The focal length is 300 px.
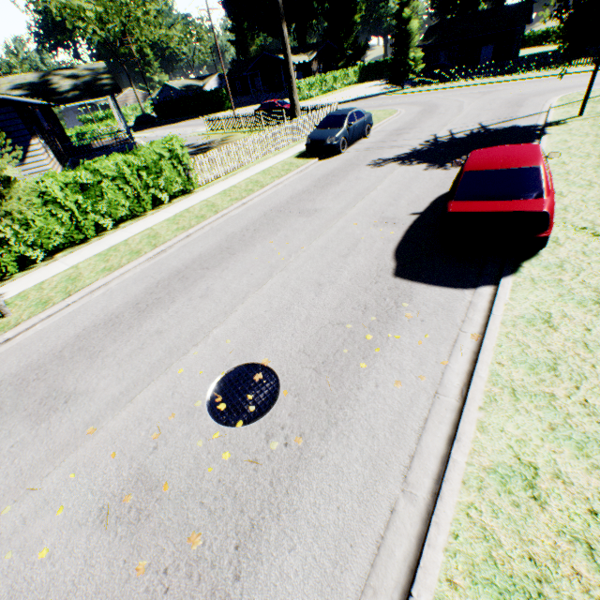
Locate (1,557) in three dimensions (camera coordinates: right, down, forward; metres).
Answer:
(-3.35, 2.89, 3.37)

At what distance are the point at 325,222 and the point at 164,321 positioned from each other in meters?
5.29

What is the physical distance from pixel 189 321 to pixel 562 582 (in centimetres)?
615

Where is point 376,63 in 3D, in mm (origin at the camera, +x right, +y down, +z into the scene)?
(14119, -43744, 55438)

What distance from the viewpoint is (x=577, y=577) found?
97.8 inches

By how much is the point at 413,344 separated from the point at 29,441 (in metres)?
6.10

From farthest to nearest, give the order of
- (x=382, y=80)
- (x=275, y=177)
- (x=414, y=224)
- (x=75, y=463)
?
(x=382, y=80)
(x=275, y=177)
(x=414, y=224)
(x=75, y=463)

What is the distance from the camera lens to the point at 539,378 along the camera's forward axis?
3920 millimetres

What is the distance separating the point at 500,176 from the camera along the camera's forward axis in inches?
228

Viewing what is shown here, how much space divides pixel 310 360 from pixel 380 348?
115 centimetres

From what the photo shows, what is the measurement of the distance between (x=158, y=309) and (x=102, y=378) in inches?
73.8

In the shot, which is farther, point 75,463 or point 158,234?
point 158,234

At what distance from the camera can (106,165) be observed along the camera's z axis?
10.9 meters

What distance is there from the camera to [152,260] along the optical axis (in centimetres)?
894

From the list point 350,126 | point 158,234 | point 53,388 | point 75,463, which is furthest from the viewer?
point 350,126

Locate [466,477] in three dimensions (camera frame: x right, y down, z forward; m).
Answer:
(1.76, 1.88, 3.17)

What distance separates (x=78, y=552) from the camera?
10.8 feet

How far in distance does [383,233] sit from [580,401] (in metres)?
5.35

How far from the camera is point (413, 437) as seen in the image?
3.70 m

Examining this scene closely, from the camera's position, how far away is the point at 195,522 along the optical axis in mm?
3338

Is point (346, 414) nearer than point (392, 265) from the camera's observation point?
Yes

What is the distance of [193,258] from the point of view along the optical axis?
28.1ft

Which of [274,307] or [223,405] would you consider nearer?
[223,405]
